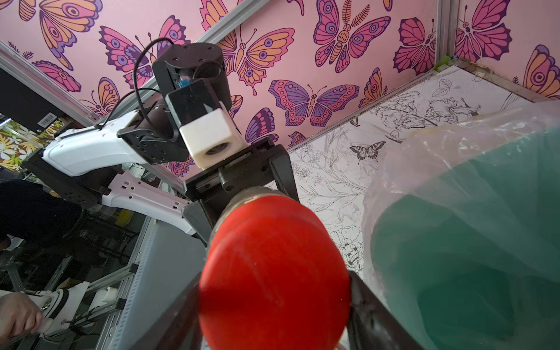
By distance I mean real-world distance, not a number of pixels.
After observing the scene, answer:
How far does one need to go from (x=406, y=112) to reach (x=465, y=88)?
0.133 m

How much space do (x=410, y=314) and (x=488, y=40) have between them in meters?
0.666

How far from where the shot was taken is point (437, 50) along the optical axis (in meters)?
0.593

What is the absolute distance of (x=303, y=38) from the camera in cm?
54.1

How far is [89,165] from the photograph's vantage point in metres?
0.309

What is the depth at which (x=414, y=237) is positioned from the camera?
18.2cm

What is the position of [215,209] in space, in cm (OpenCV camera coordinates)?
(-6.0, 3.5, 19.8)

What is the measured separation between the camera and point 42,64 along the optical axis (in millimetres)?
517

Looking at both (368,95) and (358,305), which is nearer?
(358,305)

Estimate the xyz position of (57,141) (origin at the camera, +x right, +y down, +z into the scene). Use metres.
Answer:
(-0.327, -0.042, 0.295)

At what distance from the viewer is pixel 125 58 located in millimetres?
531

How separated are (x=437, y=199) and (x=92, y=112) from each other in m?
0.857

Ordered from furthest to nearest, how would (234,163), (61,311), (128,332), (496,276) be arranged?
(61,311), (128,332), (496,276), (234,163)

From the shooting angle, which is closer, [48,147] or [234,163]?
[234,163]

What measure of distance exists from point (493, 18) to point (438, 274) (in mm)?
548

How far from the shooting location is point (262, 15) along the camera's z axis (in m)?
0.497

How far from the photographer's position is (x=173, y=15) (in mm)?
482
